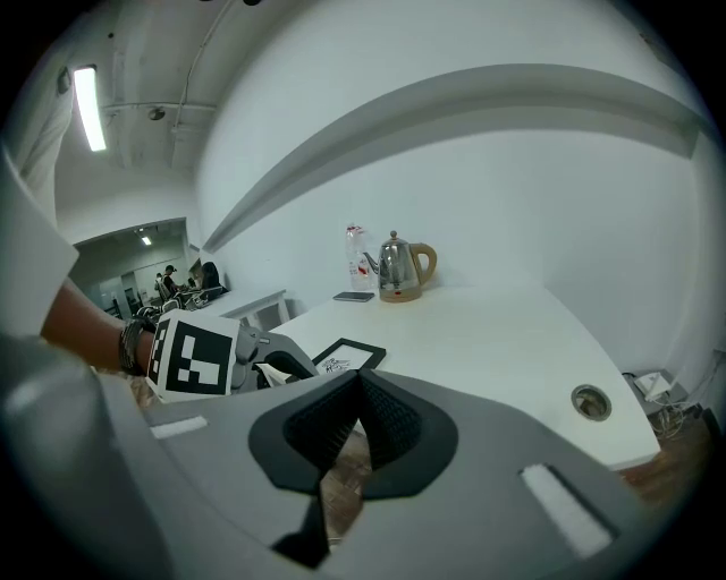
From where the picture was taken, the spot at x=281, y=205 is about 1.019 meters away.
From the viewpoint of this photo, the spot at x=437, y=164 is 0.518 meters away.
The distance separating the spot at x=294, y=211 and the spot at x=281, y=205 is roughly 0.145 meters.
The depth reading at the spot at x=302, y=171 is 0.846 meters.
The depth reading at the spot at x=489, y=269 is 0.539 meters.
